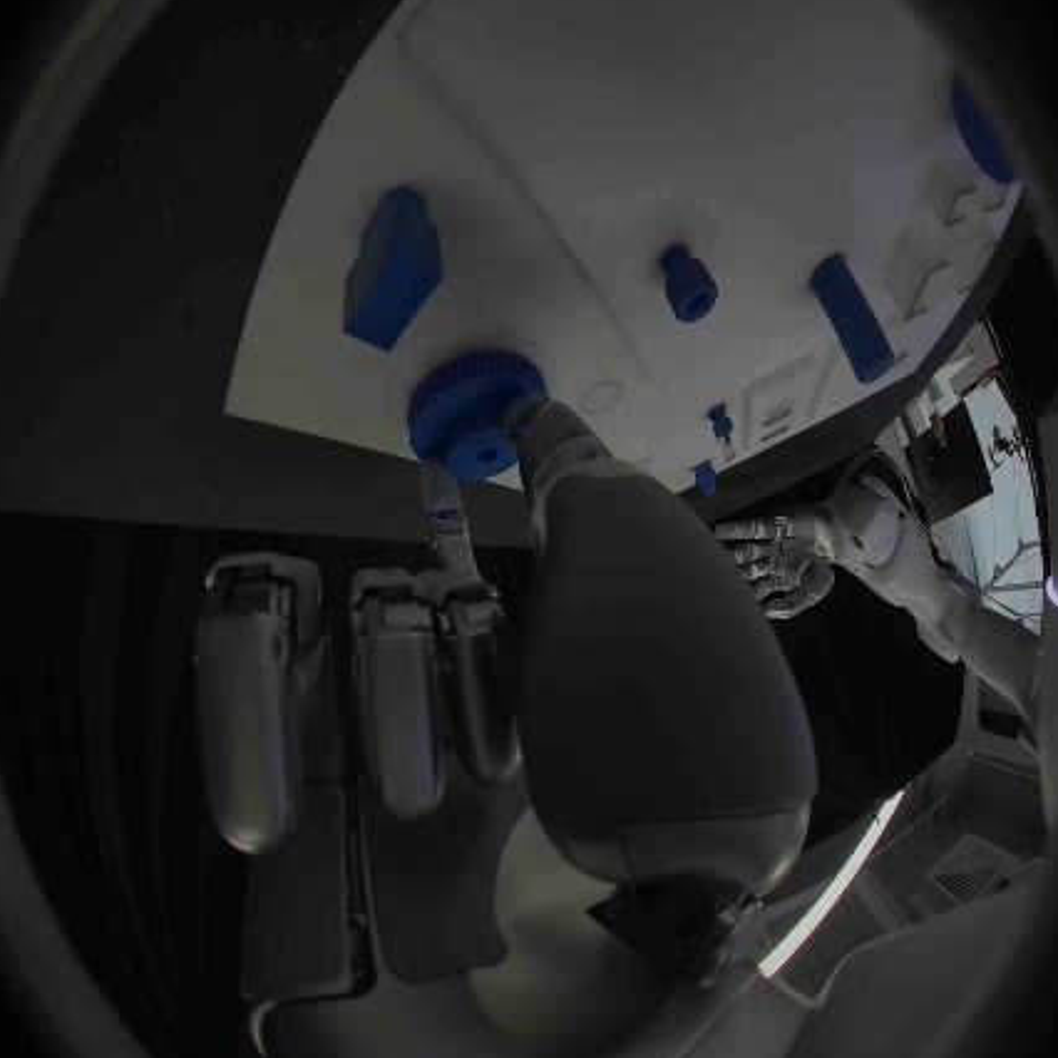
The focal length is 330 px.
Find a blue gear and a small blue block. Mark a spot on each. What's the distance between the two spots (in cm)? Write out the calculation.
Blue gear: at (455, 413), depth ≈ 13.4 cm
Small blue block: at (398, 269), depth ≈ 5.4 cm
Difference across the image ≈ 0.5 cm
Depth difference = 13.4 − 5.4 = 8.0 cm
Total distance = √(difference across the image² + depth difference²) = √(0.5² + 8.0²) = 8.0 cm
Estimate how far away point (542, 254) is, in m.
0.09
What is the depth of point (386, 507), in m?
0.22
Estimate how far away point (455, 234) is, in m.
0.07
